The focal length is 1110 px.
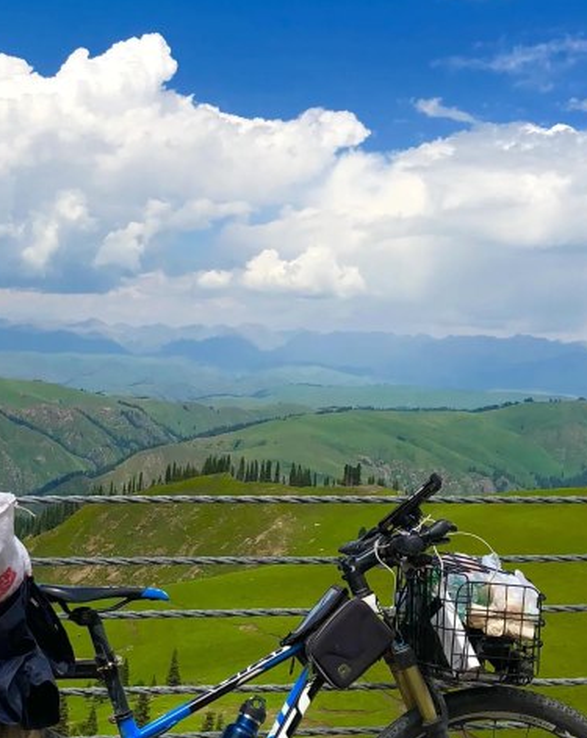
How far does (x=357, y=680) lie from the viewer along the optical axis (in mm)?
4302

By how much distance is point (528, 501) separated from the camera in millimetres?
5318

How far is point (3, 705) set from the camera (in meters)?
3.49

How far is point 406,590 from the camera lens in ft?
14.2

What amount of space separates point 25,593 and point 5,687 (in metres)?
0.33

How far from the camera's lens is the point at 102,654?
3.92 m

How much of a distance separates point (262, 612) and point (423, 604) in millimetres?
1147

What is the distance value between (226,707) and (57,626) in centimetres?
92

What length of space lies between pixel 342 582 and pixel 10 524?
1.33 meters

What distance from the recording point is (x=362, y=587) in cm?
426

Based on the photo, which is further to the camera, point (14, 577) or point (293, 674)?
point (293, 674)

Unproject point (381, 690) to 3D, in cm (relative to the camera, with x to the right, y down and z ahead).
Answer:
(36, 137, 475)

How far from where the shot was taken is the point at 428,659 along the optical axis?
14.0ft

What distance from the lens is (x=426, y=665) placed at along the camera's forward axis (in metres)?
4.28

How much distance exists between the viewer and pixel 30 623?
148 inches

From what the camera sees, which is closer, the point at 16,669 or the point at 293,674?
the point at 16,669

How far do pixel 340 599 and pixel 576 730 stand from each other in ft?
3.44

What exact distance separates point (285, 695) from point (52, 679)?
3.42 feet

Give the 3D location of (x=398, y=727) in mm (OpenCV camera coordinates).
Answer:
(386, 1361, 4238)

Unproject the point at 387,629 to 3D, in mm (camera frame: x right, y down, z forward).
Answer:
(344, 985, 4212)
